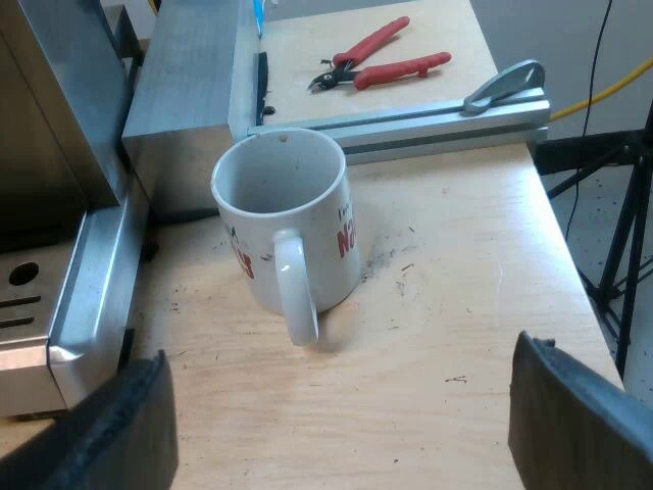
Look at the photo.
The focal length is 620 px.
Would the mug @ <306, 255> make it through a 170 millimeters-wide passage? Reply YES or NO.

YES

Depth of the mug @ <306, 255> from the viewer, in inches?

14.7 inches

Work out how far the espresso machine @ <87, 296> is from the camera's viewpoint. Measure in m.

0.383 meters

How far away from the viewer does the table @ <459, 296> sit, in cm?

41.0 centimeters

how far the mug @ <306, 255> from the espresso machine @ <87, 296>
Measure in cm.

13.7 centimeters

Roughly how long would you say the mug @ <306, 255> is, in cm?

12.3 centimeters

